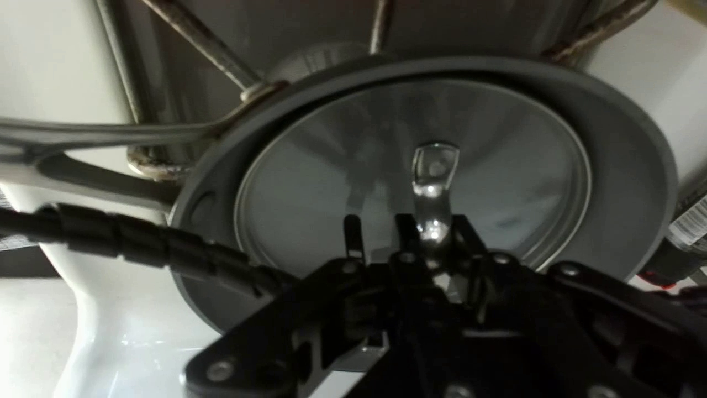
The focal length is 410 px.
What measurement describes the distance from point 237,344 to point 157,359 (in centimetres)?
29.1

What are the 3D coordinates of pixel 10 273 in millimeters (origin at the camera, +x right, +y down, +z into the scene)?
(-447, 94, 526)

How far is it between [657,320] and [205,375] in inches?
4.09

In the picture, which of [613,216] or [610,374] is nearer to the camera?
[610,374]

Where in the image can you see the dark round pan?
(623, 166)

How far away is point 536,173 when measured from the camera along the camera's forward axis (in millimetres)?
168

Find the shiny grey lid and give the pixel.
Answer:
(332,182)

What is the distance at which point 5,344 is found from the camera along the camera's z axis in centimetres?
48.1

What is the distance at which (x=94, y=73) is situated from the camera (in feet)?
0.622

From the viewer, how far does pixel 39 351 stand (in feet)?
1.567

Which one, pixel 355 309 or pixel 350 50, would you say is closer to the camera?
pixel 355 309

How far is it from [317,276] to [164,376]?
28.7cm

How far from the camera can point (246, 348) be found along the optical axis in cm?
8.8

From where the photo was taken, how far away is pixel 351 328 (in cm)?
12.1

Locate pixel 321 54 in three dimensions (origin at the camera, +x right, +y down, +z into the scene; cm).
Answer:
(-1.7, -7.1, 19.7)

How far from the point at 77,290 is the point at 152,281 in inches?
2.01

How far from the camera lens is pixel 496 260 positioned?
0.416 ft

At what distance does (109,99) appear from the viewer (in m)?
0.199

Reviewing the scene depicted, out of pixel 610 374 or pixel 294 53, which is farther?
pixel 294 53
